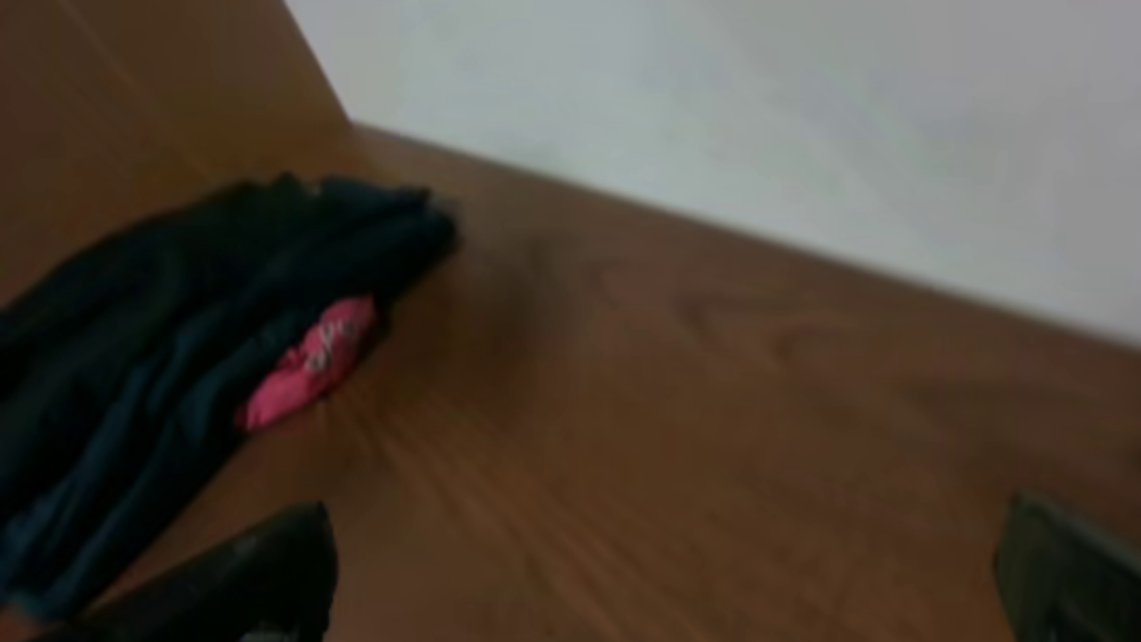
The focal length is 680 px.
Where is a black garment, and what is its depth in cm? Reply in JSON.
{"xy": [146, 338], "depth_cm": 54.5}
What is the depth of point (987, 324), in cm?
49.6
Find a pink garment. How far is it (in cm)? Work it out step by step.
Position in the image: (317, 363)
Endpoints: (257, 428), (371, 303)
Apparent span = sqrt((371 - 257)**2 + (428 - 303)**2) = 169 px
Real span ~ 14.0 cm
Distance from the camera = focal length * real span / apparent span = 680 * 14.0 / 169 = 56.3 cm
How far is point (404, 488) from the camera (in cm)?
49.5
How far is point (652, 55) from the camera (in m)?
0.562
